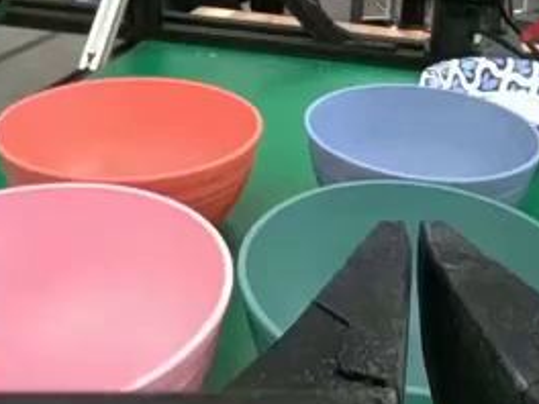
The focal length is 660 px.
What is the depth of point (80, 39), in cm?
79.8
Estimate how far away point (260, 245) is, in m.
0.292
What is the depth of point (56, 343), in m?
0.306
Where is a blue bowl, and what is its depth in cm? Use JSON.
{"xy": [395, 133], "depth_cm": 48.7}
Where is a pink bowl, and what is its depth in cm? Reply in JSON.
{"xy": [45, 288], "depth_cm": 31.2}
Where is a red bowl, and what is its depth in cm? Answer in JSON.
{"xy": [158, 135], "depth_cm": 45.9}
